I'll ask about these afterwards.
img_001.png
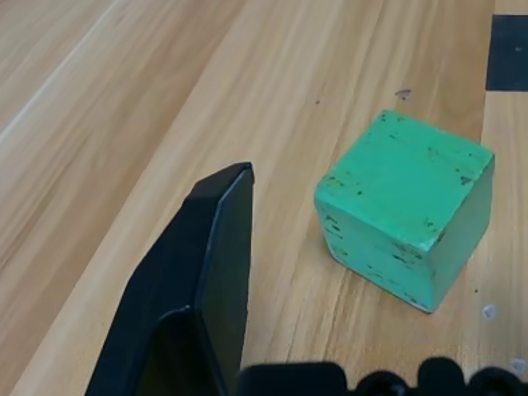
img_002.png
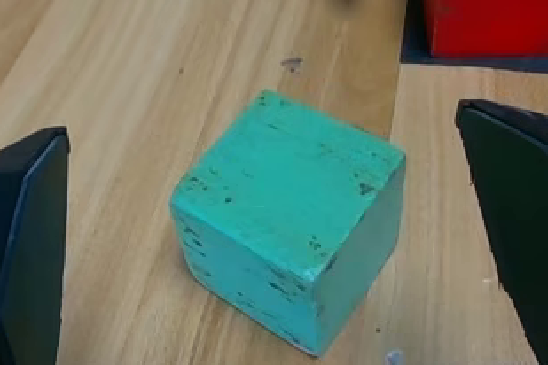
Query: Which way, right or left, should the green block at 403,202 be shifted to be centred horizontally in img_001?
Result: left
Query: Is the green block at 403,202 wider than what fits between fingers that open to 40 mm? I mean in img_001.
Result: yes
